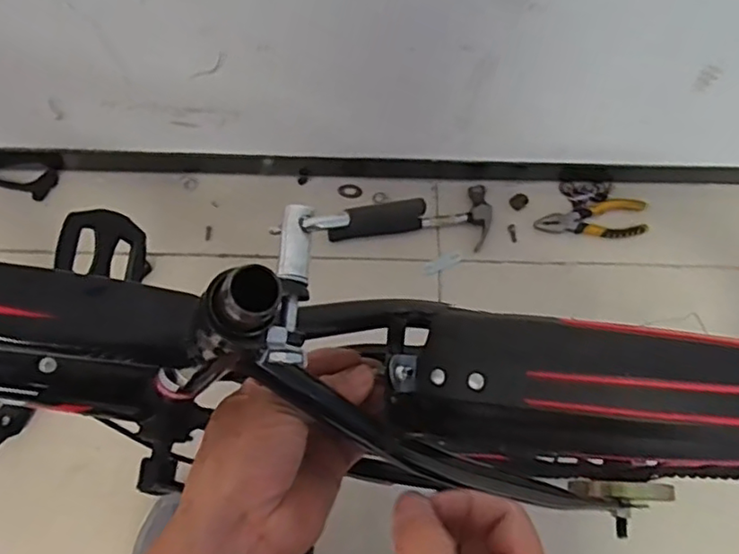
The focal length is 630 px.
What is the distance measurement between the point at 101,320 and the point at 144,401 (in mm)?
228

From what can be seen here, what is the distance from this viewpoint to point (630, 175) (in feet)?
2.957

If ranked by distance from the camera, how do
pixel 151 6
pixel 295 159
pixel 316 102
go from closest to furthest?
pixel 151 6, pixel 316 102, pixel 295 159

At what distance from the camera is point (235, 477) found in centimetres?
30.7

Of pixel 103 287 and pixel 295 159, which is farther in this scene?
pixel 295 159

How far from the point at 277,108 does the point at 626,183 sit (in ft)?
1.630

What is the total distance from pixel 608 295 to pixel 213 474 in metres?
0.675

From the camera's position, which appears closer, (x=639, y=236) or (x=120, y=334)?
(x=120, y=334)

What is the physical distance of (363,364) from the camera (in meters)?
0.368

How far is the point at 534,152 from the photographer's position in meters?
0.859

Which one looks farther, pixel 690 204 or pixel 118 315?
pixel 690 204

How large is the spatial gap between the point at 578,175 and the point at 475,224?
17.7cm

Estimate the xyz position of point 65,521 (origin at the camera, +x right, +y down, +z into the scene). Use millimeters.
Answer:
(-395, 317, 815)

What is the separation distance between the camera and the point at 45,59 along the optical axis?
2.115 ft

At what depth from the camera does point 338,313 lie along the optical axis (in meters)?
0.349

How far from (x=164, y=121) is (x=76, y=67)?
13.8 centimetres

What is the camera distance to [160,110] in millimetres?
758

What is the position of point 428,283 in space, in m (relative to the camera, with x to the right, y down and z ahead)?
(0.081, 0.009, 0.868)

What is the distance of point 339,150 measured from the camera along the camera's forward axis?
2.760ft

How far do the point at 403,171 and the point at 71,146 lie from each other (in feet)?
1.457

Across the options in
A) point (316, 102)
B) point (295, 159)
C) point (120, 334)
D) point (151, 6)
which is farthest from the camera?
point (295, 159)

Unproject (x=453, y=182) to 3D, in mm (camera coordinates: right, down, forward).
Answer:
(122, -137, 911)

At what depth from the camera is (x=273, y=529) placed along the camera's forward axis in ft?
1.027
